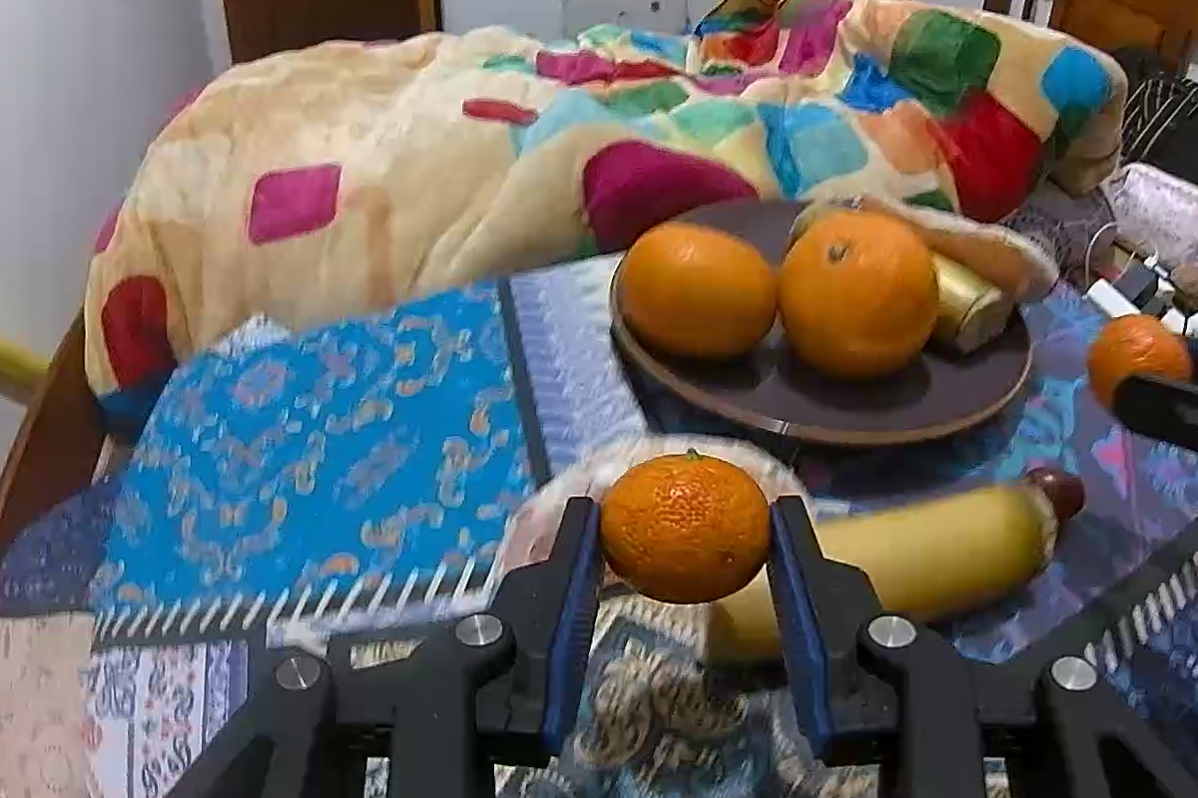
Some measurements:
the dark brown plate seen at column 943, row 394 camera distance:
9.3 in
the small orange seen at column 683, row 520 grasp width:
1.2 in
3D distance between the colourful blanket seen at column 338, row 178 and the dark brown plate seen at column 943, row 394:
19.7 in
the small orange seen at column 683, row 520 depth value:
4.1 in
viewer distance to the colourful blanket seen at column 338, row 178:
18.2 in
